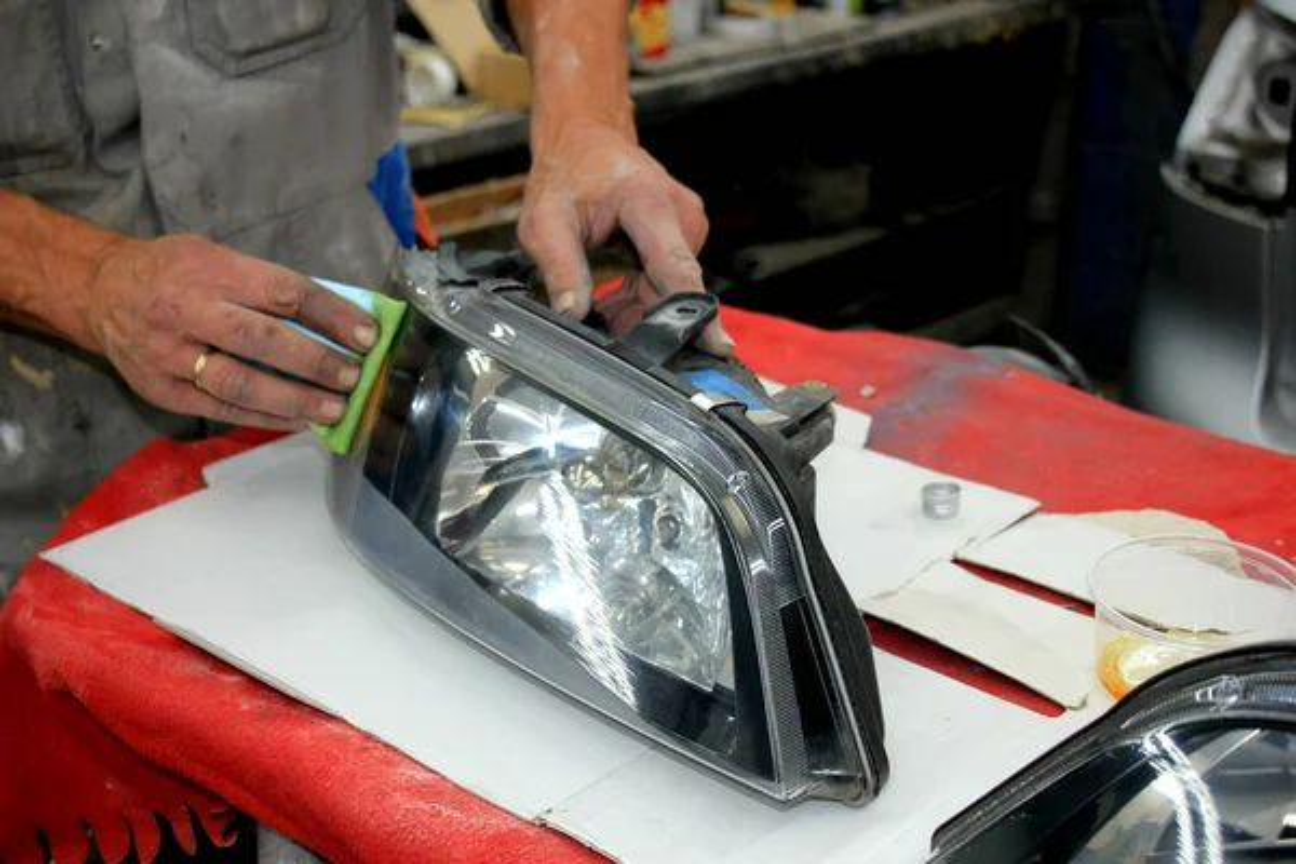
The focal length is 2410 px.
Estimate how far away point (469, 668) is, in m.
1.523
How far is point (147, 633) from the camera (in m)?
1.600
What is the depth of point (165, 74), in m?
1.783
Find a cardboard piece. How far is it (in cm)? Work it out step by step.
Position in the image: (999, 631)
Opposite edges: (865, 599), (1096, 672)
Apparent size = √((1096 − 865)² + (672 − 599)²) = 242 px
Real size ≈ 15.5 cm
Distance from the camera = focal length × real size / apparent size = 2410 × 15.5 / 242 = 154.4 cm
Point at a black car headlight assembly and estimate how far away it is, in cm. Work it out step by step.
Position in the image: (618, 525)
Opposite edges: (394, 292), (886, 759)
Apparent size = √((886 − 394)² + (759 − 292)²) = 678 px
Real size ≈ 41.5 cm
Distance from the camera = focal length × real size / apparent size = 2410 × 41.5 / 678 = 147.5 cm
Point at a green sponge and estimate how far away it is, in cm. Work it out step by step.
Position in the image: (368, 366)
Opposite edges: (340, 452), (374, 292)
Apparent size = √((374 − 340)² + (452 − 292)²) = 164 px
Real size ≈ 11.1 cm
Distance from the camera = focal length × real size / apparent size = 2410 × 11.1 / 164 = 163.1 cm
